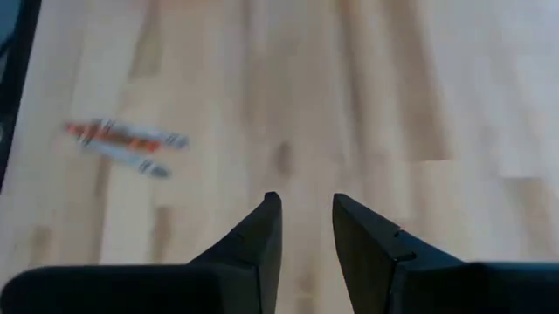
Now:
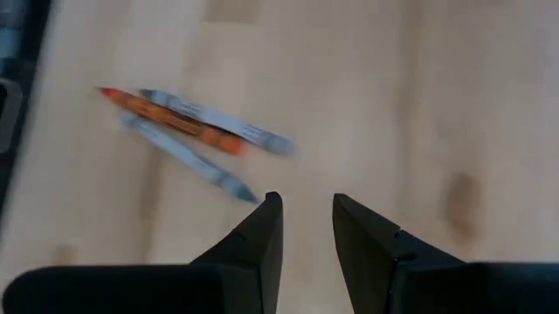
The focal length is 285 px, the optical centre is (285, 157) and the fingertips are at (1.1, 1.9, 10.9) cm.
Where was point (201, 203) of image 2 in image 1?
[134, 183]
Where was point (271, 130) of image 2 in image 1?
[175, 134]
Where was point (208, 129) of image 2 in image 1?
[136, 139]
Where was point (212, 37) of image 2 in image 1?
[135, 87]
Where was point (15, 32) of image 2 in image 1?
out of view
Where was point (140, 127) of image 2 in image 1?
[91, 143]
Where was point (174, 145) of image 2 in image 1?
[114, 150]
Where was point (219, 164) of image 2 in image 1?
[144, 157]
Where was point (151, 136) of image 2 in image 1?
[99, 147]
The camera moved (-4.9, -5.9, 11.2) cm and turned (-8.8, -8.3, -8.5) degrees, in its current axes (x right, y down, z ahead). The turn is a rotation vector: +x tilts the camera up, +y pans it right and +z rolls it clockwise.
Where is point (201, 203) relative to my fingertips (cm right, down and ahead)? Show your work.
In image 1: (134, 183)
Lens distortion: small
Without the rotation = (134, 183) rotated by (8.8, 8.3, 8.5) degrees = (184, 121)
Shift in y = 121 − 203 = -82 px
Pixels from centre = 121 − 157 = -36 px
Depth = (focal length × move down − pixels from centre × move ahead) / shift = (285 × (-5.9) − (-36) × 11.2) / (-82) = (-1681.5 − (-403.2)) / (-82) = -1278.3 / (-82) = 15.6 cm
Right of the camera = (x − centre x) × depth / focal length = (201 − 285) × 15.6 / 285 = -4.6 cm
Down from the camera = (y − centre y) × depth / focal length = (203 − 157) × 15.6 / 285 = 2.5 cm
Offset = (right, down, depth) − fingertips = (-4.6, 2.5, 15.6) − (1.1, 1.9, 10.9) = (-5.7, 0.6, 4.7) cm
Between the fingers? no
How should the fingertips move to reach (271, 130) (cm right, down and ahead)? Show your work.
In image 1: (175, 134)
Lens distortion: small
Without the rotation = (175, 134) rotated by (8.8, 8.3, 8.5) degrees = (225, 78)
Shift in y = 78 − 130 = -52 px
Pixels from centre = 78 − 157 = -79 px
Depth = (focal length × move down − pixels from centre × move ahead) / shift = (285 × (-5.9) − (-79) × 11.2) / (-52) = (-1681.5 − (-884.8)) / (-52) = -796.7 / (-52) = 15.3 cm
Right of the camera = (x − centre x) × depth / focal length = (271 − 285) × 15.3 / 285 = -0.8 cm
Down from the camera = (y − centre y) × depth / focal length = (130 − 157) × 15.3 / 285 = -1.4 cm
Offset = (right, down, depth) − fingertips = (-0.8, -1.4, 15.3) − (1.1, 1.9, 10.9) = (-1.9, -3.3, 4.4) cm
Between the fingers? no
